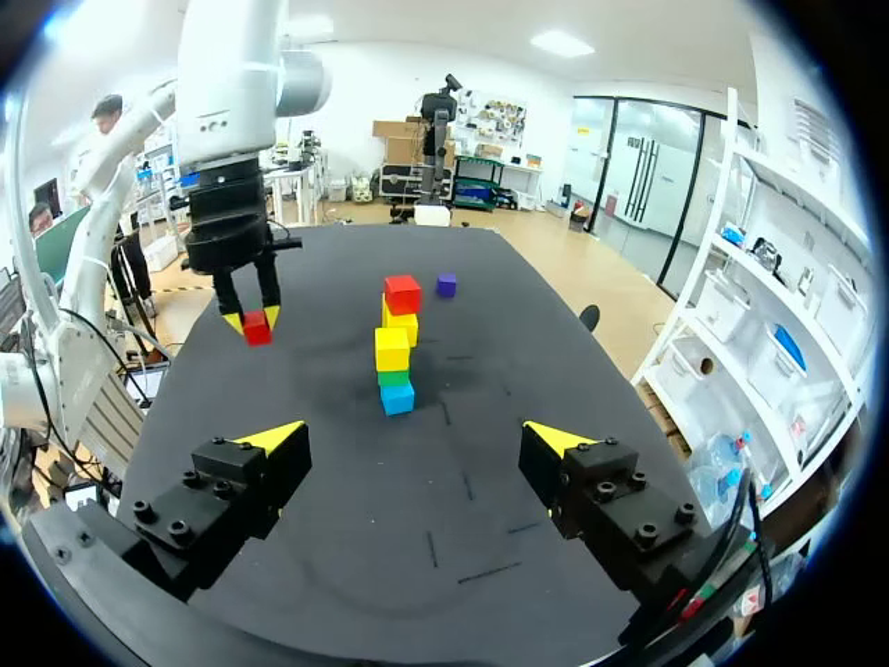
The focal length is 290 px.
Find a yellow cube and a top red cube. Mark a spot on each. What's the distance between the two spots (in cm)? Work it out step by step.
Yellow cube: at (391, 341), depth ~ 27.0 cm
Top red cube: at (403, 291), depth ~ 28.7 cm
Difference in the image plane ~ 4.9 cm
Depth difference = 28.7 - 27.0 = 1.7 cm
Straight-line distance = sqrt(difference in the image plane**2 + depth difference**2) = sqrt(4.9**2 + 1.7**2) = 5.2 cm
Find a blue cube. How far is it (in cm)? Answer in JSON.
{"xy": [396, 396], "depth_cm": 29.2}
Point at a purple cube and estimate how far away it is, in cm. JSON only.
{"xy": [446, 288], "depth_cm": 50.1}
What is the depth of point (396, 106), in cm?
327.3
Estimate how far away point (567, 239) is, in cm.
336.5
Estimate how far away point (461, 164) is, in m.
3.961
